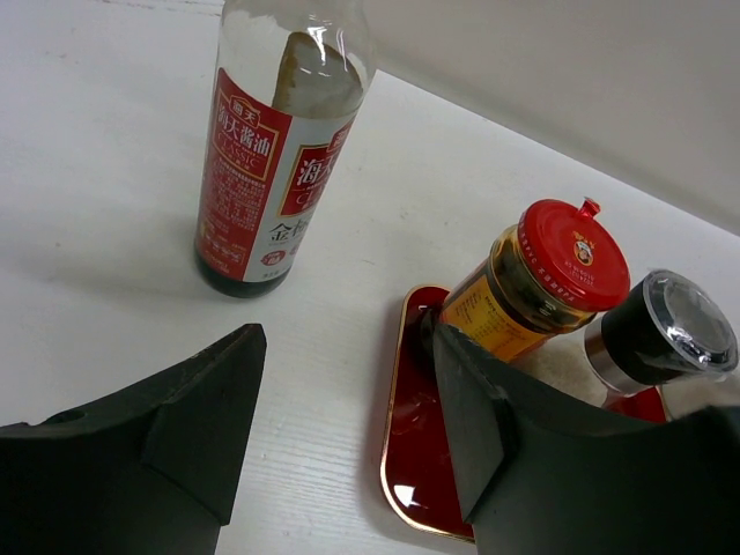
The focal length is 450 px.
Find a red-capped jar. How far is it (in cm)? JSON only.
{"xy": [553, 271], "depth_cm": 21.3}
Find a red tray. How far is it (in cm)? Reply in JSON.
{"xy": [417, 480], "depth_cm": 27.5}
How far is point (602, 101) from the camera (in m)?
0.534
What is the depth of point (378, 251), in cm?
36.3
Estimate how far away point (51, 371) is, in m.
0.235
